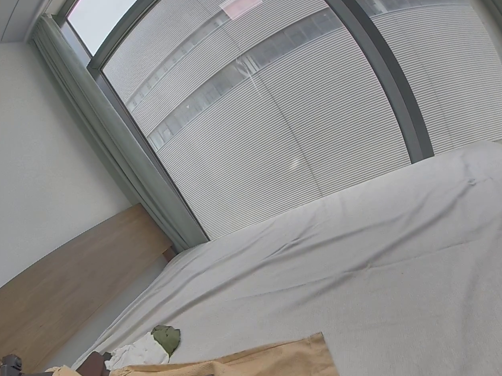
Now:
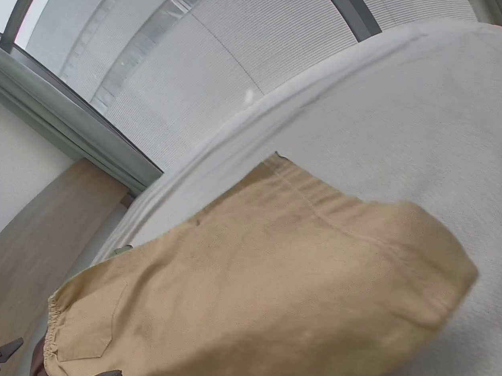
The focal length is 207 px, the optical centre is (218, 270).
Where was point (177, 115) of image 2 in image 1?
[234, 193]
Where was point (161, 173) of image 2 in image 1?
[205, 238]
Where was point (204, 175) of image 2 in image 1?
[256, 293]
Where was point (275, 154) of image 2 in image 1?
[320, 334]
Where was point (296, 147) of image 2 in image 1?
[337, 328]
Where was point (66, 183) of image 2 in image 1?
[119, 224]
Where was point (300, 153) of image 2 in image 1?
[338, 338]
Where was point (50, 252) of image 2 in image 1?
[89, 287]
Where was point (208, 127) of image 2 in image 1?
[258, 212]
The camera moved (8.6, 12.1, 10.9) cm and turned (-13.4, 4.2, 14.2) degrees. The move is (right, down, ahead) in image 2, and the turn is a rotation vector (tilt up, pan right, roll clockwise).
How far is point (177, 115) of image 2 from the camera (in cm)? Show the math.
Same point in image 1: (234, 193)
Lens distortion: too large to triangulate
Depth by eye ≈ 96.9 cm
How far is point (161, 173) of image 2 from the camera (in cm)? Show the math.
Same point in image 1: (205, 238)
Lens distortion: too large to triangulate
Depth by eye ≈ 120.7 cm
